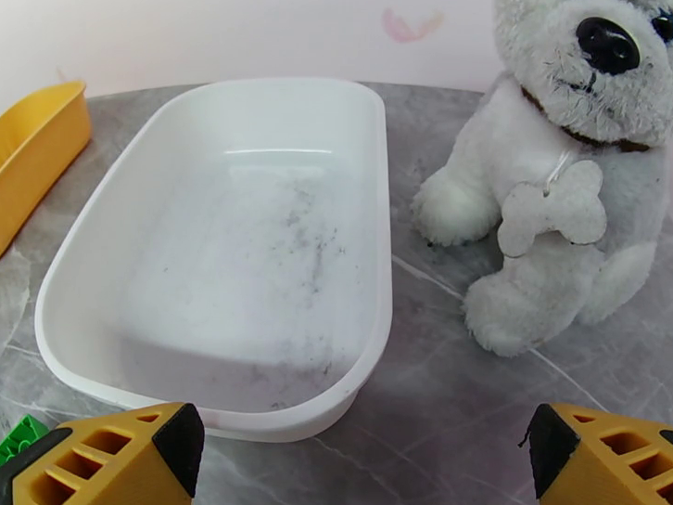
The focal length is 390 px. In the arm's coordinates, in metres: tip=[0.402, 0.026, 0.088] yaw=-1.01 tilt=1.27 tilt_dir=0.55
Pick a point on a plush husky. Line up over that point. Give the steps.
Plush husky: at (577, 185)
Going straight down, the gripper lands at: (360, 482)
Error right in the picture: about 0.081 m
Error up in the picture: about 0.079 m
Picture right, in the arm's axes = (cos(yaw), sin(yaw)) = (cos(-1.01), sin(-1.01)) = (0.532, -0.847)
Picture up, in the arm's axes = (-sin(yaw), cos(yaw)) = (0.847, 0.532)
Move = error right * picture right + error up * picture up = 0.081 * (0.532, -0.847) + 0.079 * (0.847, 0.532) = (0.110, -0.027) m
Goal = tip + move = (0.402, 0.026) + (0.110, -0.027) = (0.512, -0.001) m
Length of the move = sqrt(0.110^2 + (-0.027)^2) = 0.113 m
Lined up already (within 0.02 m)? 0.113 >= 0.02, so no
